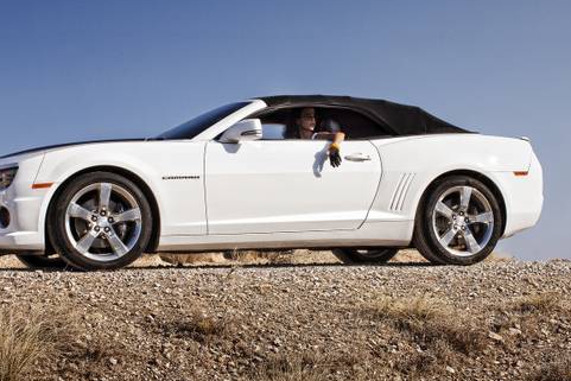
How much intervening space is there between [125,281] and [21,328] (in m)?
1.55

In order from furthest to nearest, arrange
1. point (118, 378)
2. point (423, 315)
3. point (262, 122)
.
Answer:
point (262, 122), point (423, 315), point (118, 378)

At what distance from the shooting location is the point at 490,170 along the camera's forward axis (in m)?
10.0

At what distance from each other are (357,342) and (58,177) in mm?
3133

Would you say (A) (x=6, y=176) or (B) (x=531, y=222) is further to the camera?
(B) (x=531, y=222)

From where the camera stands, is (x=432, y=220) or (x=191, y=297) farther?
(x=432, y=220)

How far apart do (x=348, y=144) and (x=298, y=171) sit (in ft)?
2.34

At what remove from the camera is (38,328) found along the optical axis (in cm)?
665

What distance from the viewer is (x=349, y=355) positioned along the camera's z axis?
7169mm

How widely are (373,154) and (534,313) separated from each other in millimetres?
2229

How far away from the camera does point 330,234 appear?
9.14 metres

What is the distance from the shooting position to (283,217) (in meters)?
8.90

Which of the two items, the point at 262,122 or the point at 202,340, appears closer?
the point at 202,340

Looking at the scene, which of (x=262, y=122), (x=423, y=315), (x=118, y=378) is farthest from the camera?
(x=262, y=122)

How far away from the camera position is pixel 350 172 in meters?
9.21

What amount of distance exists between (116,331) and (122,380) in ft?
2.15

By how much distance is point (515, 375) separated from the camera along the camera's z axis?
24.4ft

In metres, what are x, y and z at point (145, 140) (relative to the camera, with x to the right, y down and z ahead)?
(-1.35, -0.48, 8.75)

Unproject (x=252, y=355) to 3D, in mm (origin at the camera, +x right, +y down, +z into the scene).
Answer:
(-258, 1280, 7073)

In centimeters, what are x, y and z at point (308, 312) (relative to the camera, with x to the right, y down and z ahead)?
(19, 106, 789)

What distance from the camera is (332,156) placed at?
909 cm

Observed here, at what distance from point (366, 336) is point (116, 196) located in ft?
8.86

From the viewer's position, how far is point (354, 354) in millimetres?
7194
